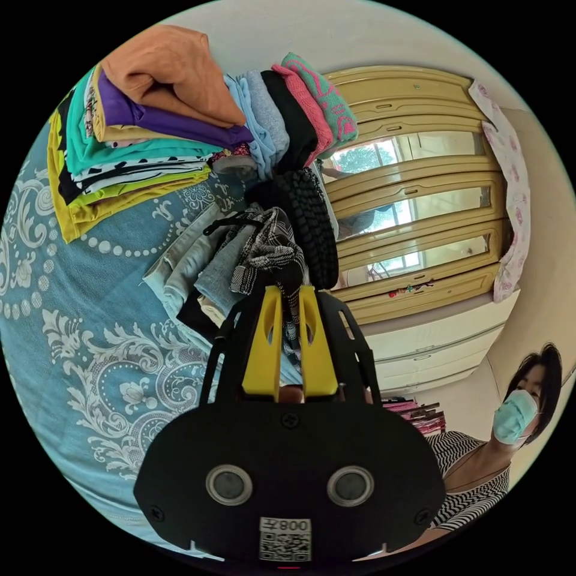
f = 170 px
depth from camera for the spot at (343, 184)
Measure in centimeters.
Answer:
87.5 cm
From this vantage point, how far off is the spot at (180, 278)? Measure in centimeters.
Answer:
23.4 cm
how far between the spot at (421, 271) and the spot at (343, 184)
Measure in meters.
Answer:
1.043 m
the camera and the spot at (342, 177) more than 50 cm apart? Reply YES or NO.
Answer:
YES
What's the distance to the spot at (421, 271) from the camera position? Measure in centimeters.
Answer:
125.5 cm
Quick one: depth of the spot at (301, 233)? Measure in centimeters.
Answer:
55.0 cm
